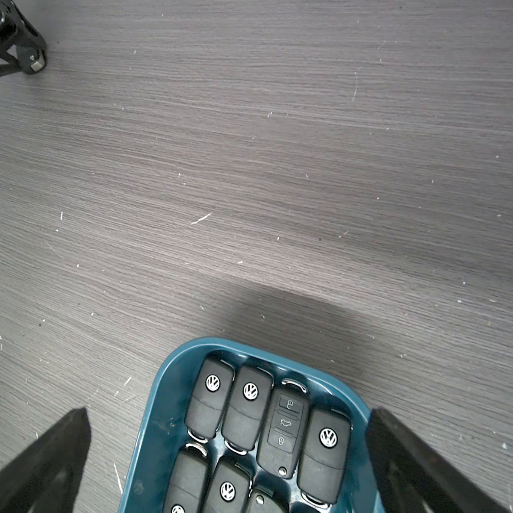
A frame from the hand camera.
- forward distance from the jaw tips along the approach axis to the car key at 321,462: 2.7 inches
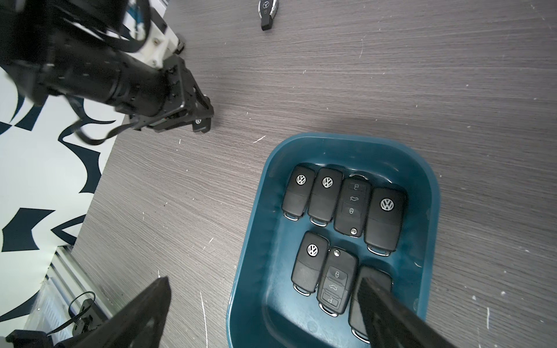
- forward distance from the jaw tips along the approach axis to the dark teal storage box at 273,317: 3.4 inches
